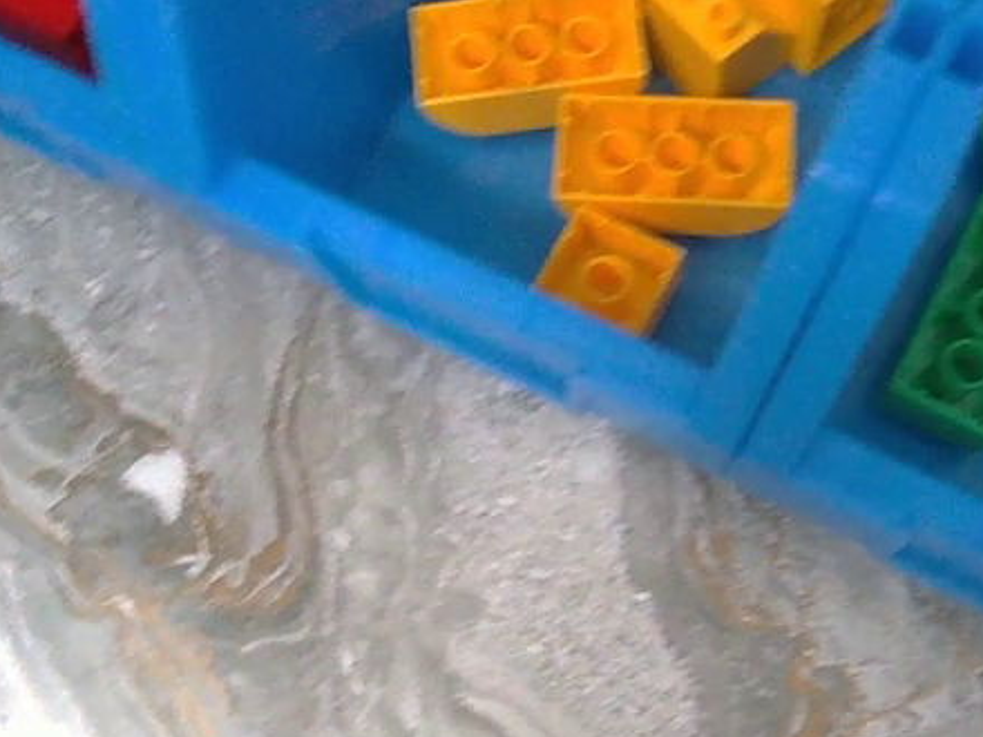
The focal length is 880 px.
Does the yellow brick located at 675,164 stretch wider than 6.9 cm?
nope
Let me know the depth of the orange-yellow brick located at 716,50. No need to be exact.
about 24 cm
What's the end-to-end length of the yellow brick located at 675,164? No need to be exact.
about 6 cm
